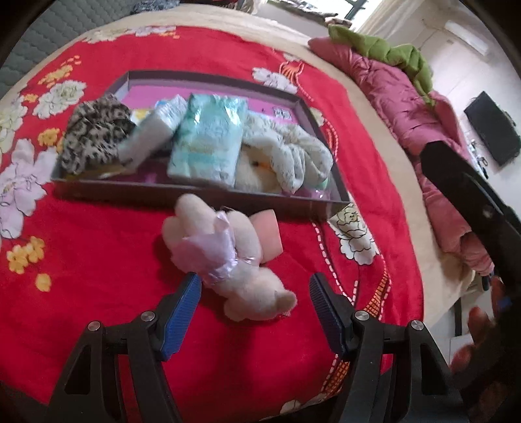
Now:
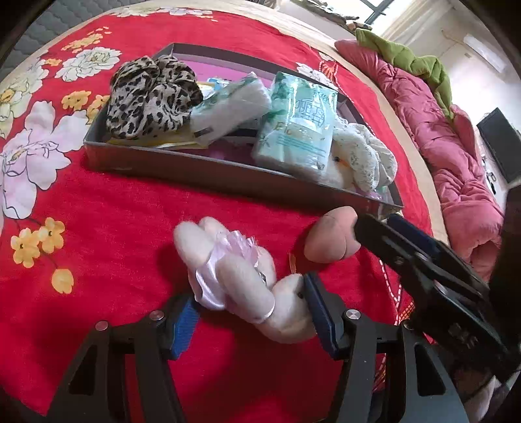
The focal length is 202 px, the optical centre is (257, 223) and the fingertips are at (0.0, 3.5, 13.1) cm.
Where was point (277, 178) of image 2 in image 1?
[188, 191]
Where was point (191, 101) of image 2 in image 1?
[127, 133]
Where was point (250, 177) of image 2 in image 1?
[166, 194]
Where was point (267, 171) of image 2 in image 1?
[177, 187]
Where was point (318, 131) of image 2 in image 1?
[221, 143]
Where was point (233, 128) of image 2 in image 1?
[149, 154]
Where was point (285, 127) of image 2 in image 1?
[188, 146]
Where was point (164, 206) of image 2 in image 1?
[111, 223]
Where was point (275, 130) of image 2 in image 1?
[180, 150]
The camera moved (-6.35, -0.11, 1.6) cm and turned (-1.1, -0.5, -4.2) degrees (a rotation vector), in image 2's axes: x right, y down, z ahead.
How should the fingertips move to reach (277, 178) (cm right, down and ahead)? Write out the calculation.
Match in image 1: (188, 191)
Lens distortion: small
Without the rotation = (188, 191) rotated by (1.1, 0.5, 4.2) degrees = (192, 182)
Parallax in x = 192 - 277 = -85 px
Pixels from centre = 192 - 257 = -65 px
Depth = (focal length * move right - pixels from centre * move ahead) / parallax = (202 * (-6.35) - (-65) * 1.6) / (-85) = (-1282.7 - (-104)) / (-85) = -1178.7 / (-85) = 13.9 cm
Right of the camera = (x - centre x) * depth / focal length = (277 - 257) * 13.9 / 202 = 1.4 cm
Down from the camera = (y - centre y) * depth / focal length = (178 - 223) * 13.9 / 202 = -3.1 cm
From the fingertips = (right, down, depth) - fingertips = (1.4, -3.1, 13.9) - (0.0, 3.5, 13.1) = (1.4, -6.6, 0.8) cm
Between the fingers? no
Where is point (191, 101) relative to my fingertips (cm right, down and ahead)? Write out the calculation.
Match in image 1: (127, 133)
Lens distortion: too large to triangulate
Depth by eye ~ 13.0 cm
Right of the camera ~ -5.1 cm
Down from the camera ~ -9.5 cm
From the fingertips = (right, down, depth) - fingertips = (-5.1, -9.5, 13.0) - (0.0, 3.5, 13.1) = (-5.1, -13.0, -0.1) cm
Between the fingers? no
